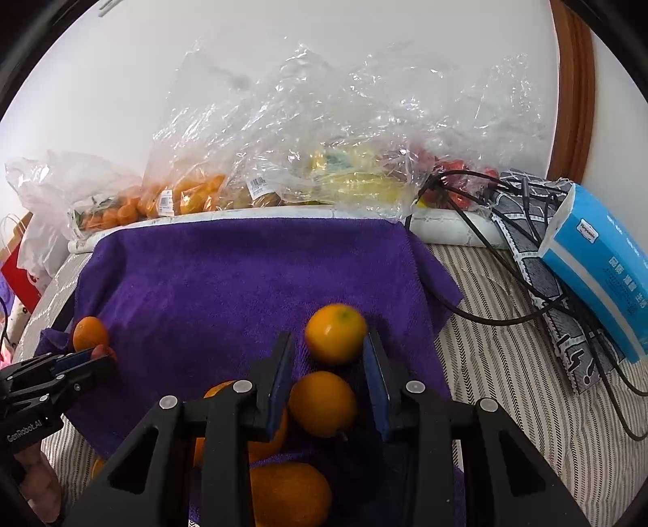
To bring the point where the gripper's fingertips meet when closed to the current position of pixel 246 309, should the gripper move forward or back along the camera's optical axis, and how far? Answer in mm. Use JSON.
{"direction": "forward", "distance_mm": 45}

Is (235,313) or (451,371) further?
(235,313)

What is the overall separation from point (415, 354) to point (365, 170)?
0.534 feet

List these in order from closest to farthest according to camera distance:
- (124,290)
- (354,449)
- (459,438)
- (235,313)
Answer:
(459,438)
(354,449)
(235,313)
(124,290)

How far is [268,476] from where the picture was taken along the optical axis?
0.07 metres

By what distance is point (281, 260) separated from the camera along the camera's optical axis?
0.666 ft

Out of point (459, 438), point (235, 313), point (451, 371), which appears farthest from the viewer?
point (235, 313)

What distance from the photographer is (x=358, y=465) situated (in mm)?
92

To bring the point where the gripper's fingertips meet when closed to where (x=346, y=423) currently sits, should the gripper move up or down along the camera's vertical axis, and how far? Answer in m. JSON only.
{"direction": "down", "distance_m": 0.029}

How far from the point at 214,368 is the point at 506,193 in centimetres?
30.2

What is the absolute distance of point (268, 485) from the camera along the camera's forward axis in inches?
2.57

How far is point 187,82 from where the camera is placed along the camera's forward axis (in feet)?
0.66

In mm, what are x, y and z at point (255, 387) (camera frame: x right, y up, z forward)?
(-24, -36, 73)

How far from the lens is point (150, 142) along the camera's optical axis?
0.922 feet

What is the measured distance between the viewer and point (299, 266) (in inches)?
7.77

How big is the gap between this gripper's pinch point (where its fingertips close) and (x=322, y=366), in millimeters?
16

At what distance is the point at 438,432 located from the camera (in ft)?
0.18

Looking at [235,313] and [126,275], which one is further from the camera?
[126,275]

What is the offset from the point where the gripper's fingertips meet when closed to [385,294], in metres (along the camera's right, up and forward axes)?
(0.035, 0.025, 0.026)

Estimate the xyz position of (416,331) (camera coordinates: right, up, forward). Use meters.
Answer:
(0.043, -0.027, 0.116)

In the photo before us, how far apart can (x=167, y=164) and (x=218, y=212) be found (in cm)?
16.9

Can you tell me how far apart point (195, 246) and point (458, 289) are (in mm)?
232

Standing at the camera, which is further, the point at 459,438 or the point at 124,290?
the point at 124,290

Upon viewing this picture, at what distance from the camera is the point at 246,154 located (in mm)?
270

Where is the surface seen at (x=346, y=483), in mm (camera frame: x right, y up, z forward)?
(8, -97, 87)

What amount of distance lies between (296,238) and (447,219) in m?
0.13

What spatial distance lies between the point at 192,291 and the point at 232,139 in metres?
0.20
